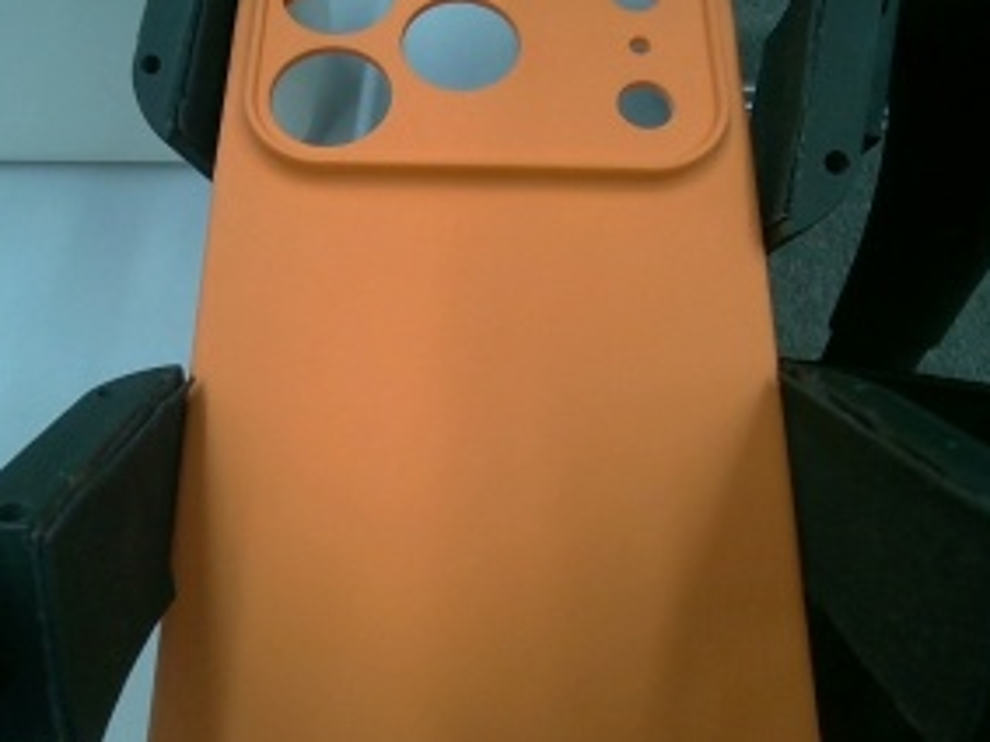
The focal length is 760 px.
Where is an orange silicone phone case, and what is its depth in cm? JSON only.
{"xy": [488, 565], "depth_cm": 8.1}
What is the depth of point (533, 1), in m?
0.101
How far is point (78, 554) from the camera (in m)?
0.063
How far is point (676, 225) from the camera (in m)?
0.093
